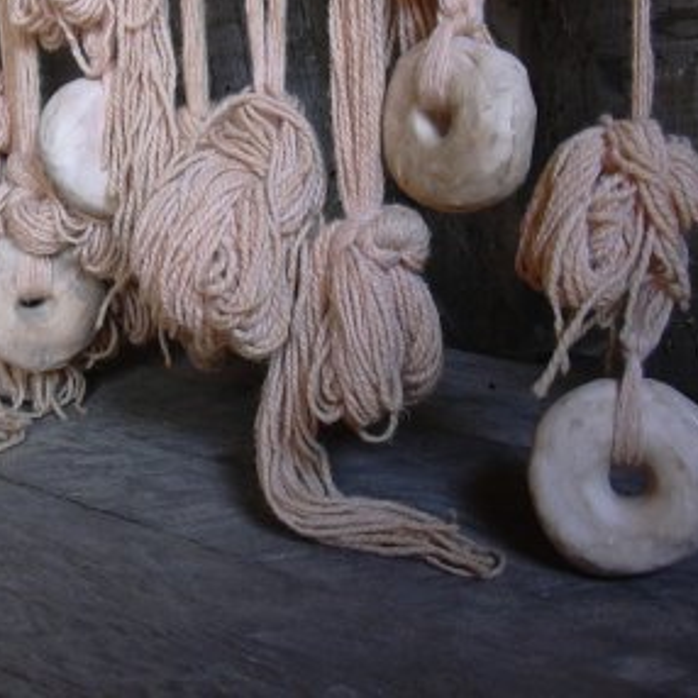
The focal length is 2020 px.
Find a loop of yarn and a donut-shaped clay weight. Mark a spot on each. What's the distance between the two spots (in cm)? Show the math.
Loop of yarn: pixel (613, 225), depth: about 100.5 cm
Donut-shaped clay weight: pixel (662, 477), depth: about 99.5 cm
Gap in the image plane: about 12.6 cm
Depth gap = 100.5 - 99.5 = 1.0 cm
Straight-line distance = sqrt(gap in the image plane^2 + depth gap^2) = sqrt(12.6^2 + 1.0^2) = 12.6 cm
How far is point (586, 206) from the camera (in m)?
1.007
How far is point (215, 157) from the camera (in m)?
1.134
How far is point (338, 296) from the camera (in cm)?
108.9
